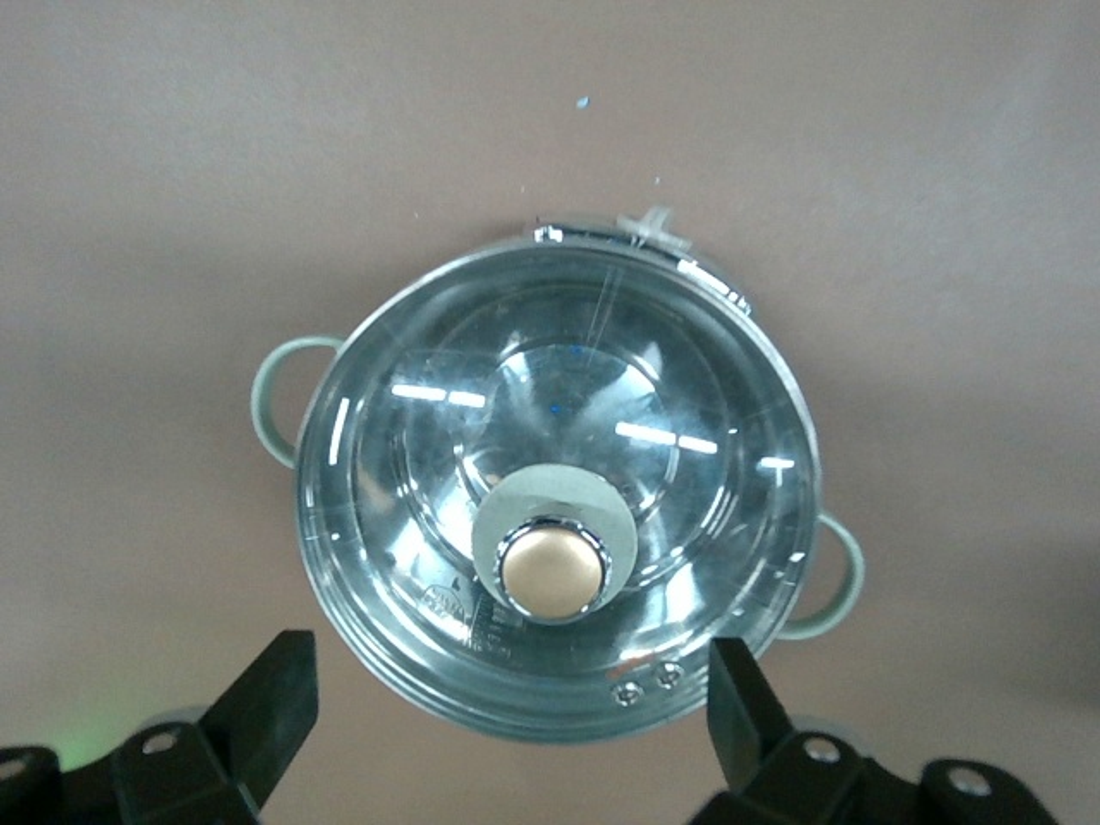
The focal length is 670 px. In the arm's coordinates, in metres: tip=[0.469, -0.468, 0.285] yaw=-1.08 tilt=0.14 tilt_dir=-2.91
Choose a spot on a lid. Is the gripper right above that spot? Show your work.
Lid: pixel (559, 473)
Where the gripper would land: (535, 537)
Gap right in the image ≈ 0.008 m
Gap up in the image ≈ 0.016 m
Image right, in the arm's axes = (cos(yaw), sin(yaw)) = (cos(-1.08), sin(-1.08)) = (0.471, -0.882)
Image up, in the arm's axes = (-sin(yaw), cos(yaw)) = (0.882, 0.471)
Move = gap right * image right + gap up * image up = 0.008 * (0.471, -0.882) + 0.016 * (0.882, 0.471) = (0.018, 0.000) m
Target = tip + move = (0.469, -0.468) + (0.018, 0.000) = (0.487, -0.468) m
Distance to move = sqrt(0.018^2 + 0.000^2) = 0.018 m
Lined up (within 0.02 m)? 0.018 < 0.02, so yes
